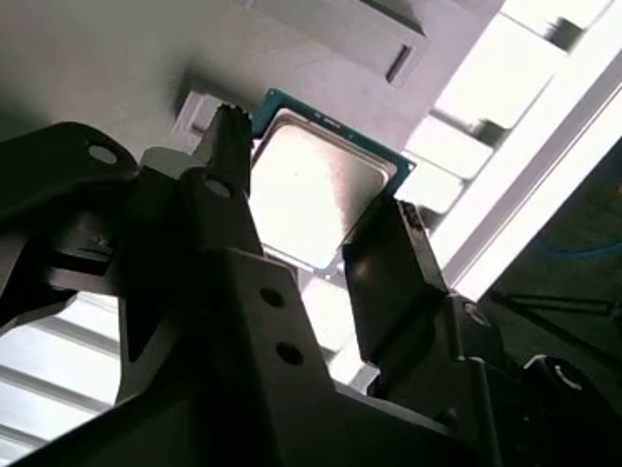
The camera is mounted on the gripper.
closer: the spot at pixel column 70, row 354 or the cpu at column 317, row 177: the cpu at column 317, row 177
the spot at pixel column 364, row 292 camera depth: 14.7 cm
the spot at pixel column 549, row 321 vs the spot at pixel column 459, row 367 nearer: the spot at pixel column 459, row 367
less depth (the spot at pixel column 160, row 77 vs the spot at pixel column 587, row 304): the spot at pixel column 160, row 77
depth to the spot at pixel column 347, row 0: 19.5 cm
